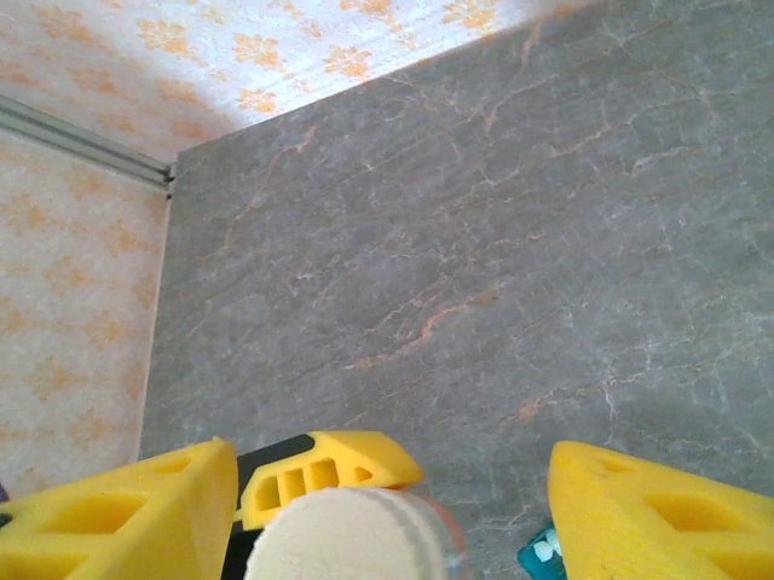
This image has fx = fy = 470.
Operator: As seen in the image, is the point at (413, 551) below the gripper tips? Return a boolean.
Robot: True.
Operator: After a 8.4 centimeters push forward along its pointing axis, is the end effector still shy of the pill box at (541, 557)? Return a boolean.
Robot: True
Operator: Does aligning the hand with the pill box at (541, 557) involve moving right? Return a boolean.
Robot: True
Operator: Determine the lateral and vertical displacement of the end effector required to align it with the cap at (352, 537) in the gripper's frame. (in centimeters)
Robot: I'd say 0.9 centimeters left and 2.2 centimeters down.
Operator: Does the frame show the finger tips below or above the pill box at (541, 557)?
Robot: The finger tips appear above the pill box at (541, 557) in the frame.
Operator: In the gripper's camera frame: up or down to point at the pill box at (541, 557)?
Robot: It has to go down to point at the pill box at (541, 557).
